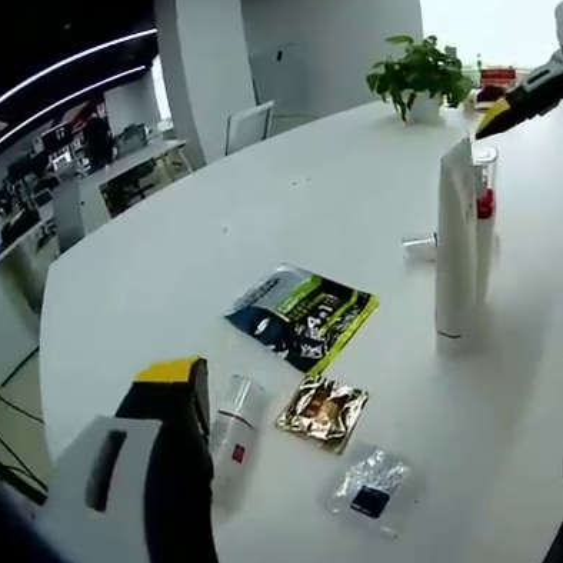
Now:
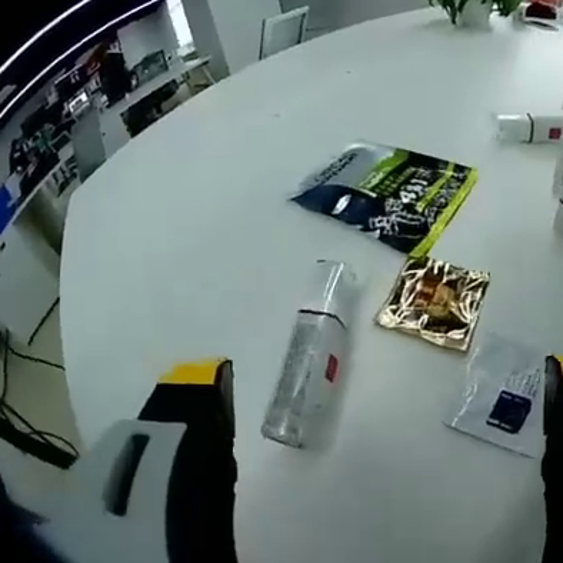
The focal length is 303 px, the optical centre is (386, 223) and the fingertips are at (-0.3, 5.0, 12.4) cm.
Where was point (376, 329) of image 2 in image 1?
[276, 429]
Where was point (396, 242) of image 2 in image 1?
[299, 361]
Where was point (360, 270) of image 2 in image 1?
[267, 384]
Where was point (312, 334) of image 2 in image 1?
[226, 429]
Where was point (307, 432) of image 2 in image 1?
[220, 497]
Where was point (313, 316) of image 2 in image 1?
[227, 417]
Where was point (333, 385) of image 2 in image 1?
[241, 466]
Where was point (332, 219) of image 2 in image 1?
[252, 338]
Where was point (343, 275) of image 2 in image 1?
[252, 387]
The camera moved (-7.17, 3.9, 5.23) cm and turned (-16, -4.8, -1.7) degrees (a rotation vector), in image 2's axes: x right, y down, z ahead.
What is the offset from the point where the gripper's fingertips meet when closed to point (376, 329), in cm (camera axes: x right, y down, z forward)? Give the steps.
Match in image 1: (276, 429)
Lens distortion: too large to triangulate
Estimated depth ~ 19.1 cm
Right of the camera ~ -0.7 cm
Down from the camera ~ 7.0 cm
Offset = (right, down, depth) - fingertips = (-0.7, 7.0, 19.1) - (-0.3, 5.0, 12.4) = (-0.4, 2.0, 6.7) cm
Between the fingers? no
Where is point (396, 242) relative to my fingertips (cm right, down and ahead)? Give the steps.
Match in image 1: (299, 361)
Lens distortion: too large to triangulate
Estimated depth ~ 23.9 cm
Right of the camera = (x - centre x) * depth / focal length = (396 - 386) * 23.9 / 303 = 0.8 cm
Down from the camera = (y - centre y) * depth / focal length = (242 - 223) * 23.9 / 303 = 1.5 cm
Offset = (right, down, depth) - fingertips = (0.8, 1.5, 23.9) - (-0.3, 5.0, 12.4) = (1.1, -3.5, 11.5) cm
Between the fingers? no
